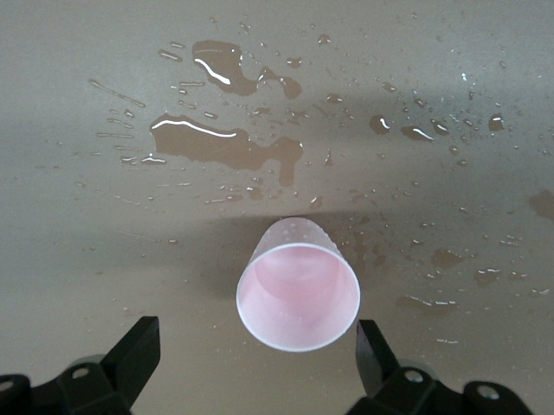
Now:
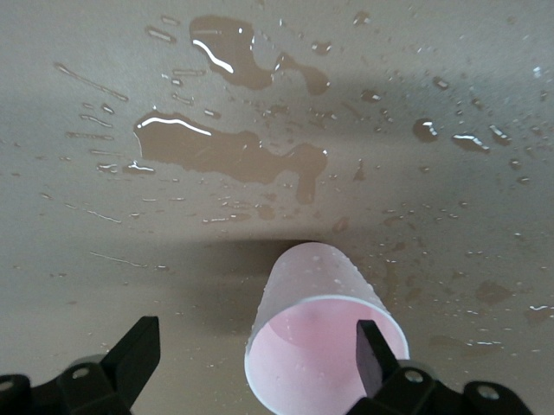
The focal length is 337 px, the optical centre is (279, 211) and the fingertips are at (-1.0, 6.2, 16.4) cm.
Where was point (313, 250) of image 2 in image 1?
[292, 221]
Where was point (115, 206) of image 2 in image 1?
[135, 191]
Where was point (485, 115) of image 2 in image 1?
[426, 111]
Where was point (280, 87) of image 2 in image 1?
[264, 93]
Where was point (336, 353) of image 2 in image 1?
[312, 303]
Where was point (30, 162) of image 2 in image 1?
[69, 157]
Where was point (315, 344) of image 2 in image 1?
[296, 298]
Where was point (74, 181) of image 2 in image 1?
[103, 172]
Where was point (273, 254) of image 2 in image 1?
[262, 228]
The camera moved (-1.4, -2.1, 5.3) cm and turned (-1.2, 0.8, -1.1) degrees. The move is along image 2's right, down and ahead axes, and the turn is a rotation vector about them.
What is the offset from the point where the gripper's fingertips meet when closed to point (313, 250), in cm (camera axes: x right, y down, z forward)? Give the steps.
Same point in image 1: (292, 221)
Lens distortion: small
Corrected for the turn = (292, 221) rotated by (1.2, -0.8, 1.1) degrees = (287, 214)
Disparity in y = 214 - 250 = -36 px
Pixels from centre = 214 - 211 = 3 px
Depth = (focal length · move down - pixels from centre · move ahead) / disparity = (337 · (-2.1) - 3 · 5.3) / (-36) = (-707.7 - 15.9) / (-36) = -723.6 / (-36) = 20.1 cm
Right of the camera = (x - centre x) · depth / focal length = (313 - 279) · 20.1 / 337 = 2.0 cm
Down from the camera = (y - centre y) · depth / focal length = (250 - 211) · 20.1 / 337 = 2.3 cm
From the fingertips = (right, down, depth) - fingertips = (2.0, 2.3, 20.1) - (-1.0, 6.2, 16.4) = (3.0, -3.9, 3.7) cm
Is that point where the fingertips would close? no
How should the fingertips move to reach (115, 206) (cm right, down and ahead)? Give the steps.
Same point in image 1: (135, 191)
Lens distortion: small
Corrected for the turn = (135, 191) rotated by (1.2, -0.8, 1.1) degrees = (130, 181)
Disparity in y = 181 - 206 = -25 px
Pixels from centre = 181 - 211 = -30 px
Depth = (focal length · move down - pixels from centre · move ahead) / disparity = (337 · (-2.1) - (-30) · 5.3) / (-25) = (-707.7 - (-159)) / (-25) = -548.7 / (-25) = 21.9 cm
Right of the camera = (x - centre x) · depth / focal length = (115 - 279) · 21.9 / 337 = -10.7 cm
Down from the camera = (y - centre y) · depth / focal length = (206 - 211) · 21.9 / 337 = -0.3 cm
From the fingertips = (right, down, depth) - fingertips = (-10.7, -0.3, 21.9) - (-1.0, 6.2, 16.4) = (-9.7, -6.5, 5.5) cm
Is that point where the fingertips would close? no
